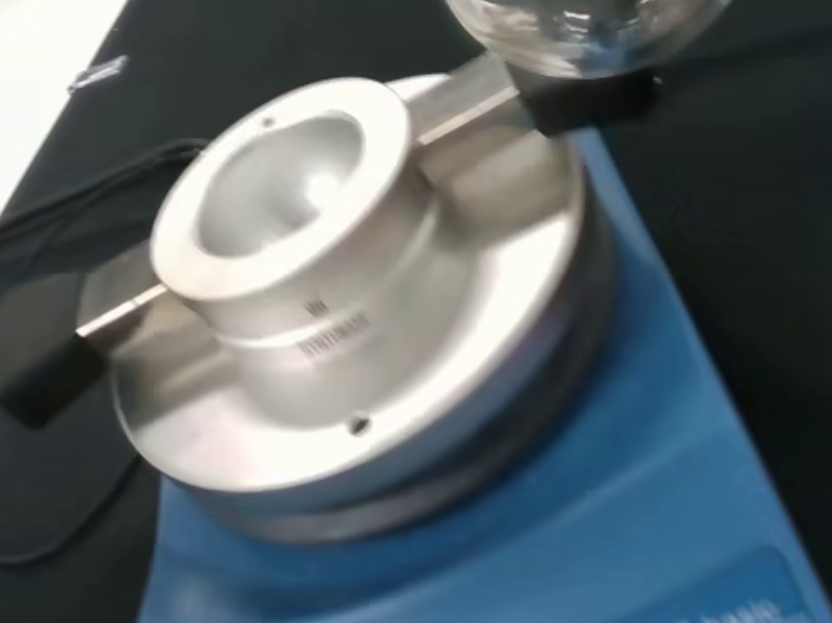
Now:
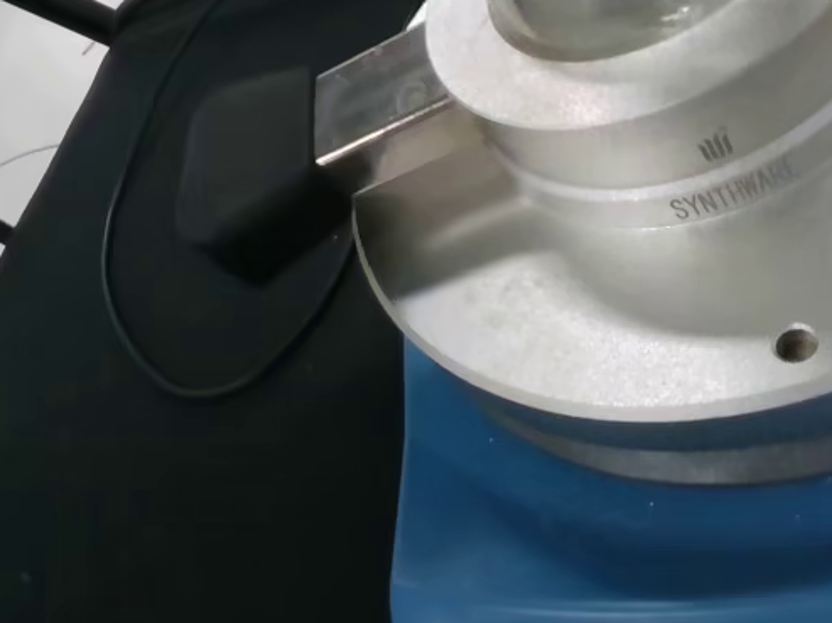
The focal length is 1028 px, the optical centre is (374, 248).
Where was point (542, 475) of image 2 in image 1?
[244, 555]
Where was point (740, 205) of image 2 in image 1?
[340, 345]
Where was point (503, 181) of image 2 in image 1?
[212, 343]
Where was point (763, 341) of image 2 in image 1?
[344, 426]
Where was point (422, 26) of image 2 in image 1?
[156, 239]
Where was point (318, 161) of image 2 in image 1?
[77, 330]
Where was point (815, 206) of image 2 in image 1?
[384, 342]
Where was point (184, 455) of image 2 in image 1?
[2, 613]
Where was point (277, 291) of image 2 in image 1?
[90, 466]
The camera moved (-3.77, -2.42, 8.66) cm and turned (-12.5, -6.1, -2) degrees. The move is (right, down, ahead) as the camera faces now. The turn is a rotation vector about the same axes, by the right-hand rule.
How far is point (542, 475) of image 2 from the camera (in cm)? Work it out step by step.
In image 1: (244, 555)
Lens distortion: small
With the camera's turn undone = (244, 555) rotated by (12.5, 6.1, 2) degrees = (351, 318)
Disparity in x = 351 − 542 = -191 px
Pixels from centre = 351 − 374 = -23 px
Depth = (focal length × move right − pixels from centre × move ahead) ÷ disparity = (1028 × (-3.77) − (-23) × 8.66) ÷ (-191) = (-3875.56 − (-199.18)) ÷ (-191) = -3676.38 ÷ (-191) = 19.2 cm
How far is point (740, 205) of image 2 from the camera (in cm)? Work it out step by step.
In image 1: (340, 345)
Lens distortion: small
With the camera's turn undone = (340, 345) rotated by (12.5, 6.1, 2) degrees = (451, 120)
Disparity in x = 451 − 740 = -289 px
Pixels from centre = 451 − 374 = 77 px
Depth = (focal length × move right − pixels from centre × move ahead) ÷ disparity = (1028 × (-3.77) − 77 × 8.66) ÷ (-289) = (-3875.56 − 666.82) ÷ (-289) = -4542.38 ÷ (-289) = 15.7 cm
